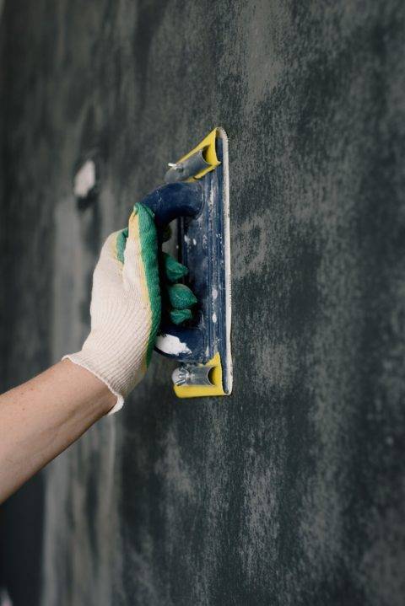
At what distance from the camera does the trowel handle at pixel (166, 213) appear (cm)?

78.6

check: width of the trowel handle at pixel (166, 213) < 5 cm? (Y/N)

Y.

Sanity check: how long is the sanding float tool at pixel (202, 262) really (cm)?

21.9

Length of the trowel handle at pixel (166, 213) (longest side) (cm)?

15.4

